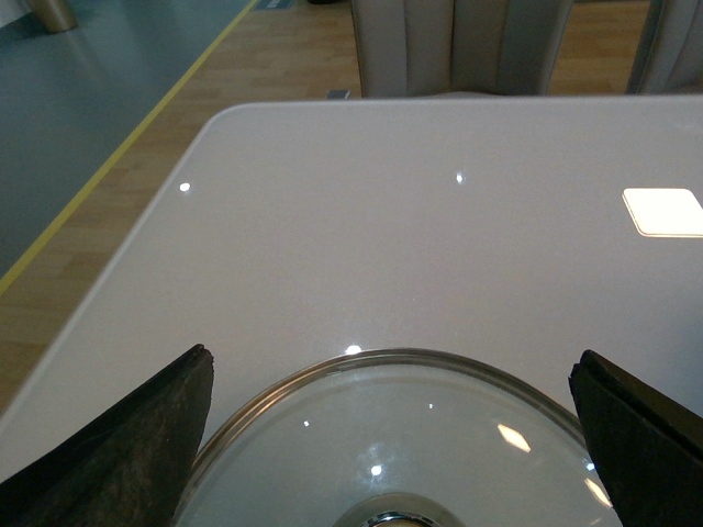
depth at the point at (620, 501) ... 3.3 inches.
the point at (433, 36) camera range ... 42.9 inches.
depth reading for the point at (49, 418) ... 10.4 inches.
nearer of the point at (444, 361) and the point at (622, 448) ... The point at (622, 448).
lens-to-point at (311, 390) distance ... 9.7 inches.
